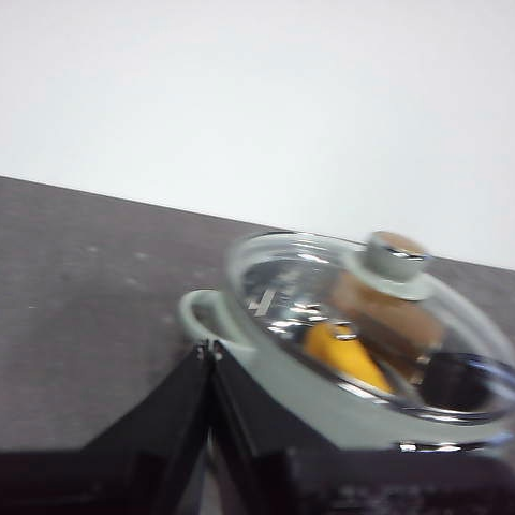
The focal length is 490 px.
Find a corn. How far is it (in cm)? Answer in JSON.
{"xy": [342, 355], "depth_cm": 40.8}
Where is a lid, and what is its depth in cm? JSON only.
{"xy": [373, 322], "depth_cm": 40.0}
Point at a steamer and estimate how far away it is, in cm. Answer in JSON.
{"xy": [287, 377], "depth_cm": 30.2}
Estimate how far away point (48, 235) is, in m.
0.630
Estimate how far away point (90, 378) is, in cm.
42.4
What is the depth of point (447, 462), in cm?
5.5
